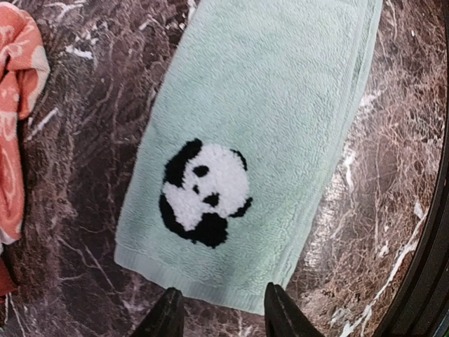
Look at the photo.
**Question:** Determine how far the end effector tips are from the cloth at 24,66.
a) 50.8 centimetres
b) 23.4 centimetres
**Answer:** b)

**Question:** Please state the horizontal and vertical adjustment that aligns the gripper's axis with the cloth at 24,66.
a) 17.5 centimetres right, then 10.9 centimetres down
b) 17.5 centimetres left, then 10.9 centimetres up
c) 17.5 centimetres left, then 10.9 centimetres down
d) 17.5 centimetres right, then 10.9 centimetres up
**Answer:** b)

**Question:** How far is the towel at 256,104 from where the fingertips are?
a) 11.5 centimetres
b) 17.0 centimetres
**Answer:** a)

